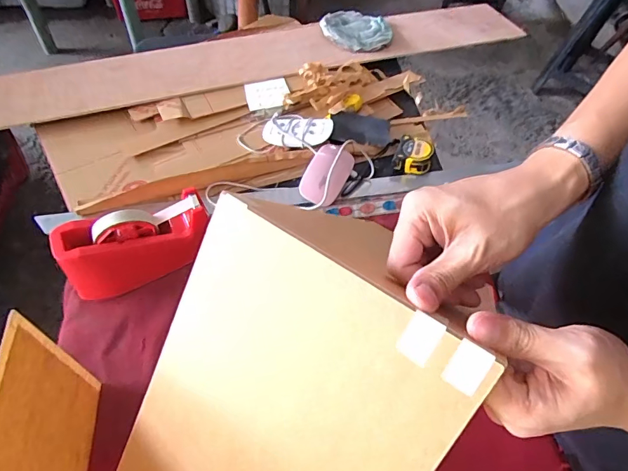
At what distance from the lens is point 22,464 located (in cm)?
36.5

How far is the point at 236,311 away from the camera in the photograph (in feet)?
0.98

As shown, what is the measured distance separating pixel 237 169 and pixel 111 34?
6.799 ft

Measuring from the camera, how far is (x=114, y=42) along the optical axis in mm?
2265

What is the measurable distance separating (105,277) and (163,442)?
293 mm

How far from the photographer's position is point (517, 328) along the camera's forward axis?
0.23 meters

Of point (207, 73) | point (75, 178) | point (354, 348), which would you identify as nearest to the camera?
point (354, 348)

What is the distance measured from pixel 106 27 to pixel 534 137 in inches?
90.71

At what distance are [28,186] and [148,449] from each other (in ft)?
4.82

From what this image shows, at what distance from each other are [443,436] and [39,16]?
2876 millimetres

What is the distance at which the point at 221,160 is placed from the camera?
751 millimetres

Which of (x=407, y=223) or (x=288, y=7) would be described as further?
(x=288, y=7)

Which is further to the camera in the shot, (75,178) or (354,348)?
(75,178)

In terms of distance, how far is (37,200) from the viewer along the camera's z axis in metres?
1.51

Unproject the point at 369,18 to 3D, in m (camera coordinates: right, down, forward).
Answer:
(0.132, -0.519, 1.011)

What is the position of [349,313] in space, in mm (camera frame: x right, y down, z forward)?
(22, 48, 260)

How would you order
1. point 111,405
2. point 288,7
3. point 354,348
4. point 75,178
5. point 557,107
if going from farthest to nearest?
point 288,7 > point 557,107 > point 75,178 > point 111,405 > point 354,348

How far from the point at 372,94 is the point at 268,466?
741 mm

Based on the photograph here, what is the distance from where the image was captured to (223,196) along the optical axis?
28.6cm

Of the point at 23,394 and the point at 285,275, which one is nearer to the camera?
the point at 285,275

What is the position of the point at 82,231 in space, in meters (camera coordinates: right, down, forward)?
(-0.301, -0.005, 0.547)

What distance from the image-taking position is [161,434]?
339 mm

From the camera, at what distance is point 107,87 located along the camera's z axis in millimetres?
831
